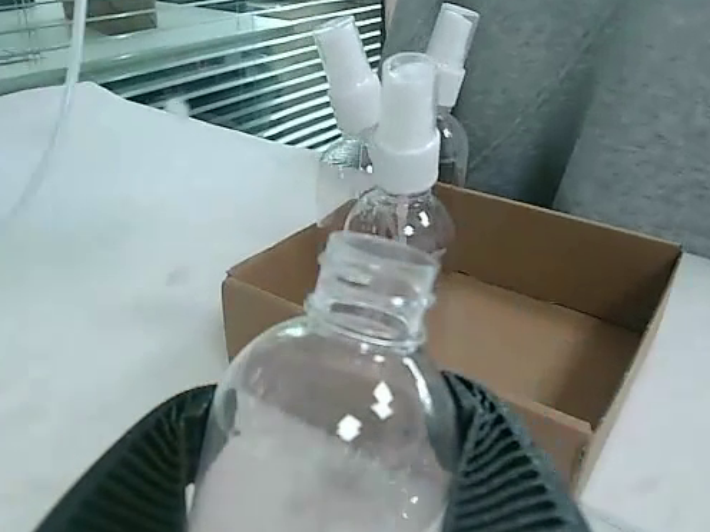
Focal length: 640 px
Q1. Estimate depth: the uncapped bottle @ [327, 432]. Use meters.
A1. Close to 0.108 m.

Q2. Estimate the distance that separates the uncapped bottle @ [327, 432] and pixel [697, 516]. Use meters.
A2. Best guess: 0.191 m.

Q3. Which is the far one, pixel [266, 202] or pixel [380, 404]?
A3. Pixel [266, 202], I'd say.

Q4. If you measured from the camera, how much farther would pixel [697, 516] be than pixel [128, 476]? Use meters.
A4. That's about 0.140 m.

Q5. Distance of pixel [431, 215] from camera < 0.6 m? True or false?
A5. True

